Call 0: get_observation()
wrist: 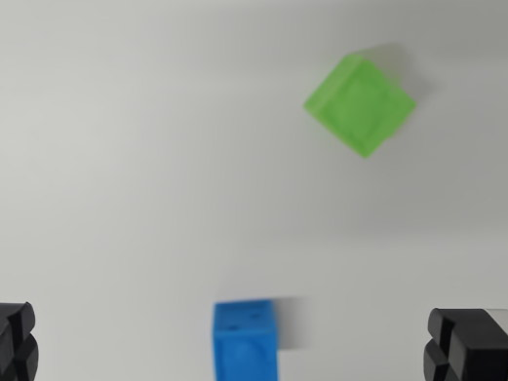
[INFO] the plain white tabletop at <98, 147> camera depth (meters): 0.411
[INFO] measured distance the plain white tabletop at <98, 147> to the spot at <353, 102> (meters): 0.211
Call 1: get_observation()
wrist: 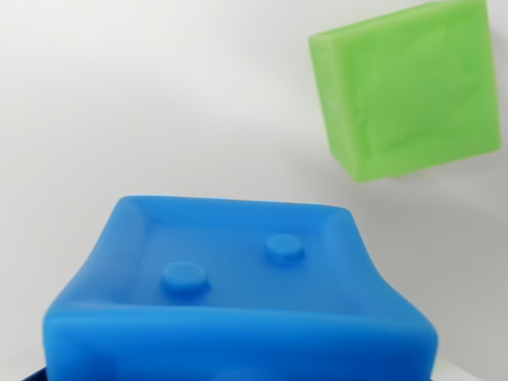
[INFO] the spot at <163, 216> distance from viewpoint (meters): 0.107
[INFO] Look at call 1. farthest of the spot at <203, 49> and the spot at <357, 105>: spot at <203, 49>
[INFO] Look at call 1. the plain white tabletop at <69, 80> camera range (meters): 0.220
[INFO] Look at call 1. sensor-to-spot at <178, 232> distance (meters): 0.103
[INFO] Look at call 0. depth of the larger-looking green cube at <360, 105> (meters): 0.364
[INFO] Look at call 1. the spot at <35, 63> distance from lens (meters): 0.218
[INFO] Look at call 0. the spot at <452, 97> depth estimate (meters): 0.415
